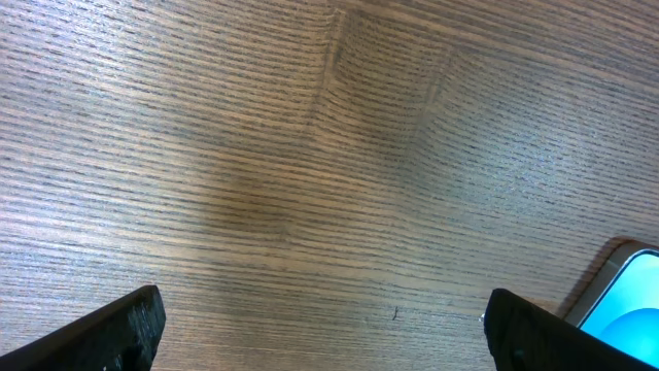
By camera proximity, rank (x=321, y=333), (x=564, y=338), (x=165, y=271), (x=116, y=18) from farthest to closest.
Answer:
(x=321, y=333), (x=165, y=271), (x=116, y=18), (x=564, y=338)

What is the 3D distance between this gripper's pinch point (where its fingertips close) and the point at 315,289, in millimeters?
42

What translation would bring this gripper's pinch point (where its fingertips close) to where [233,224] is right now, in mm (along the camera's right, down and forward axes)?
(-34, -20, 26)

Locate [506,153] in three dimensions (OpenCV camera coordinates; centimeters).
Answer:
(6.7, -1.3, 12.6)

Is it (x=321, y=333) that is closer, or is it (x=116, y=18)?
(x=116, y=18)

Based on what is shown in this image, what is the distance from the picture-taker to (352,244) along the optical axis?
0.131 m

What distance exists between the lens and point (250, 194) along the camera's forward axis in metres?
0.118

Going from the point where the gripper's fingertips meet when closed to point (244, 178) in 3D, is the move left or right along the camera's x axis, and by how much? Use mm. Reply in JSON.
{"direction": "left", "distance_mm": 29}

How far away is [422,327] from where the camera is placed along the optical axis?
152 millimetres

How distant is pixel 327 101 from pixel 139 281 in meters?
0.096

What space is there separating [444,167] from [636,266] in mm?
106

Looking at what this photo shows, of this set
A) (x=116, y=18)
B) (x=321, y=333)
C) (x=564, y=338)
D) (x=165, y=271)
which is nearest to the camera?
(x=564, y=338)

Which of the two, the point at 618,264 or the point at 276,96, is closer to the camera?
the point at 276,96

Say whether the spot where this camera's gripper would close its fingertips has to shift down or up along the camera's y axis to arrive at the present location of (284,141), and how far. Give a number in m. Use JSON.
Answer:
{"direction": "up", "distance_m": 0.049}

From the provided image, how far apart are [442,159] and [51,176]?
0.433 ft

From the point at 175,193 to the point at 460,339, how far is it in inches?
5.62

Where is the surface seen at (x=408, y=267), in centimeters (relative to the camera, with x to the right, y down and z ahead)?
(3.2, 3.4, 13.9)

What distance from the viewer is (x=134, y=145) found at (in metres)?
0.106

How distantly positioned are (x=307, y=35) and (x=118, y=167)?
2.91 inches

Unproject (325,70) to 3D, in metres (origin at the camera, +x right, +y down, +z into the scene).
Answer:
(-0.001, -0.037, 0.106)

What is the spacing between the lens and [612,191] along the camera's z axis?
0.140m

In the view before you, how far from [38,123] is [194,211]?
52 millimetres

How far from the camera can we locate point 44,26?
0.092m

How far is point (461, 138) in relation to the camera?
12.1cm

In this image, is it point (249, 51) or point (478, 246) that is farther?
point (478, 246)

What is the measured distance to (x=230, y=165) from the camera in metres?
0.113

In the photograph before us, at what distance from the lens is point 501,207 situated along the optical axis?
0.135m
